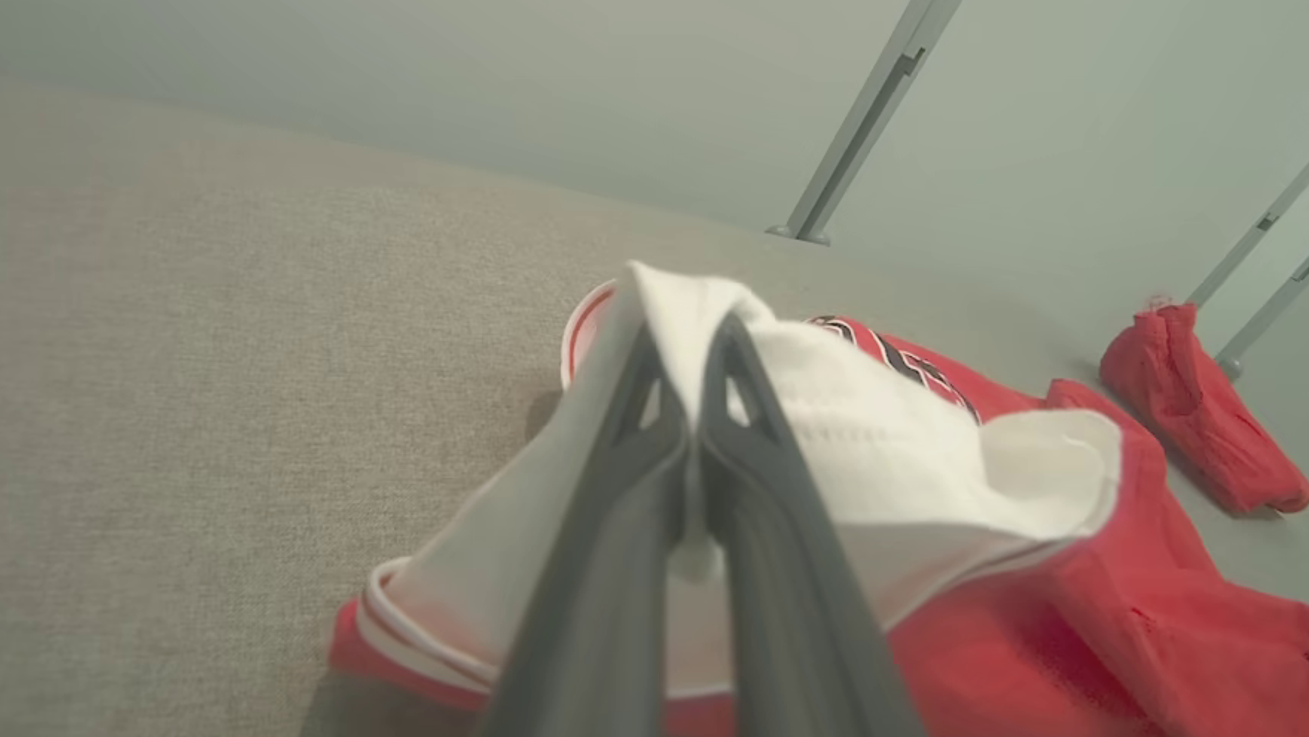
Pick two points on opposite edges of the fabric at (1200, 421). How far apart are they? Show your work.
Real size ≈ 14.4 cm
Edge pixels: (1134, 320), (1256, 507)
Size in pixels = sqrt((1256 - 1134)^2 + (507 - 320)^2) = 223 px
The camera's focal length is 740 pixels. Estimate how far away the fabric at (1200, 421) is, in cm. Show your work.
Depth = focal length * real size / size in pixels = 740 * 14.4 / 223 = 47.8 cm
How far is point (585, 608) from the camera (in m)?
0.063
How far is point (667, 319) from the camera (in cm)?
9.3
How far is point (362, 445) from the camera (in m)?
0.224
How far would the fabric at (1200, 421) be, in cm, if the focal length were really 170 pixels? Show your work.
Depth = focal length * real size / size in pixels = 170 * 14.4 / 223 = 11.0 cm
